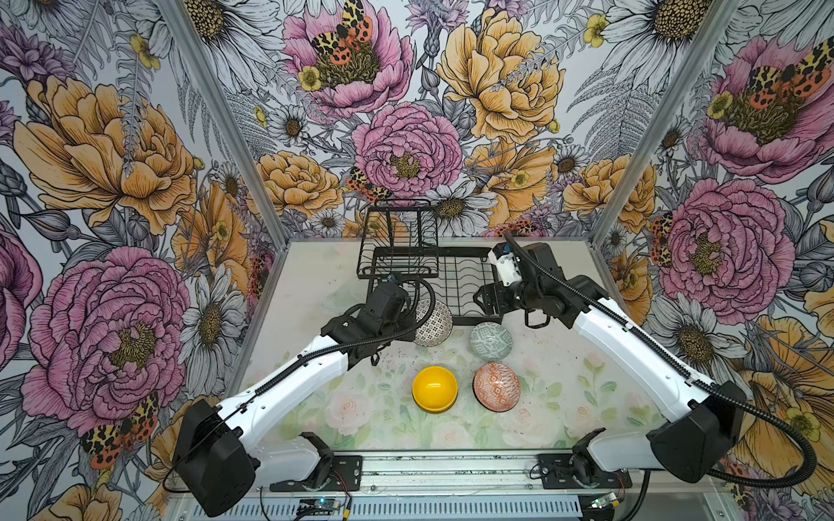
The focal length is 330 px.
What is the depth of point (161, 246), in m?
0.71
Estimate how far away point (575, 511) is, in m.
0.72
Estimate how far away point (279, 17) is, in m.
0.75
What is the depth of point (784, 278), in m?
0.62
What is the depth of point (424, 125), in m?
0.94
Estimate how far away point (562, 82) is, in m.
0.86
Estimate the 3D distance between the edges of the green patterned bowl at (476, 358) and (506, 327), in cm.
12.2
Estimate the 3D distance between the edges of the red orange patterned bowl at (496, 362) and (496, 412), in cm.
11.9
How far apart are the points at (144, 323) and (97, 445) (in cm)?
21.6
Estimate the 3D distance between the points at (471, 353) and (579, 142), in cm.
70.3
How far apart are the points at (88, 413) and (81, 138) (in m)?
0.46
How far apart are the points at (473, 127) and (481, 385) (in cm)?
71.9
